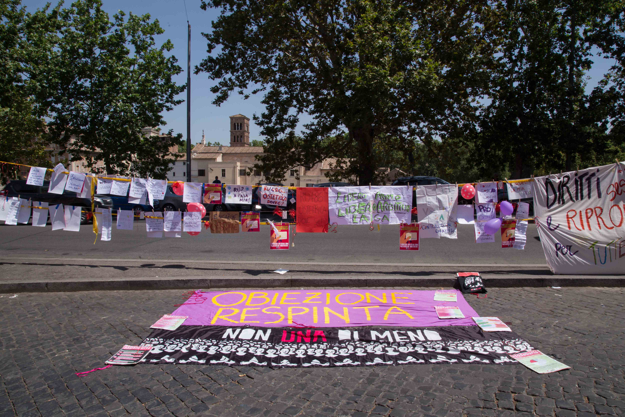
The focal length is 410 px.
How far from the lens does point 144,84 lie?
2372 cm

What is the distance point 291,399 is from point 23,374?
2.64 meters

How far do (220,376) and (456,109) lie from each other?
2223 centimetres

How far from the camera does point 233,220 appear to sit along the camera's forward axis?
7.98 metres

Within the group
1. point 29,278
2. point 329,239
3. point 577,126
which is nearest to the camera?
point 29,278

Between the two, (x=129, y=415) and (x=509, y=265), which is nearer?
(x=129, y=415)

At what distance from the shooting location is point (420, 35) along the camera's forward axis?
1938cm

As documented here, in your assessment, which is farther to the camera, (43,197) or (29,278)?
(43,197)

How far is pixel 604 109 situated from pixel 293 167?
56.5 ft

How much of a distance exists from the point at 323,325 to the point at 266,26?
1697 cm

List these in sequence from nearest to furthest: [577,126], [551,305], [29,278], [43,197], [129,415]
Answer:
[129,415]
[551,305]
[29,278]
[43,197]
[577,126]

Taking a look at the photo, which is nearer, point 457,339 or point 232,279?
point 457,339

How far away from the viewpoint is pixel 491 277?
23.4ft

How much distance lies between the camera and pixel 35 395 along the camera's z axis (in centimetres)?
355

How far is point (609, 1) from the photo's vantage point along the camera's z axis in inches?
854

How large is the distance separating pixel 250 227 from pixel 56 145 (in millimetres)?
55961

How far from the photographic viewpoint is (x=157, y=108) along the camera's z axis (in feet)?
79.9

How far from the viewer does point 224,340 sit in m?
4.71

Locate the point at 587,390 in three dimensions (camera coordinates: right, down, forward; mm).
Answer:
(2433, 1607, 3596)

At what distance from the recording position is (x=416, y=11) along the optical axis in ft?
66.1

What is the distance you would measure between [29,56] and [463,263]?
82.3 ft

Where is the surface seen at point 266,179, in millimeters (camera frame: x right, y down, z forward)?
(-2738, -1700, 24031)

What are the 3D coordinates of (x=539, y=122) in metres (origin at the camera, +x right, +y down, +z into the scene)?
(12.85, -4.88, 22.97)
